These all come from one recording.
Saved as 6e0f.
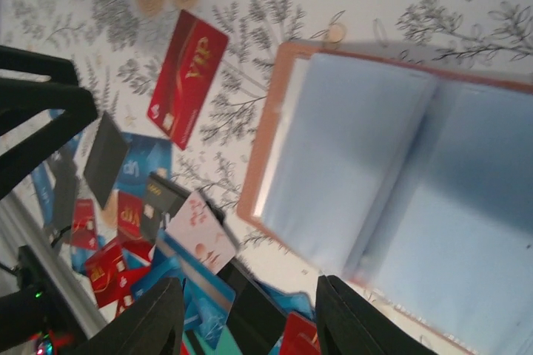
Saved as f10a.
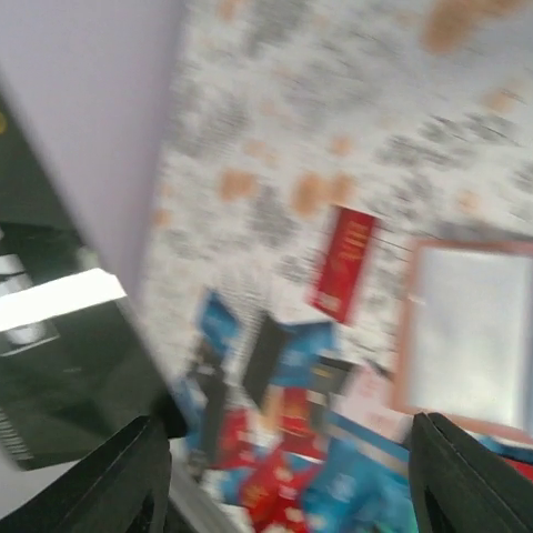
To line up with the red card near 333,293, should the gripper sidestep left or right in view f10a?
right
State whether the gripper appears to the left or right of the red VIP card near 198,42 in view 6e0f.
right
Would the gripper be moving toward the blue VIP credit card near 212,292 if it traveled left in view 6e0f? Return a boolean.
true
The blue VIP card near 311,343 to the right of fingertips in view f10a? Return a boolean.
true
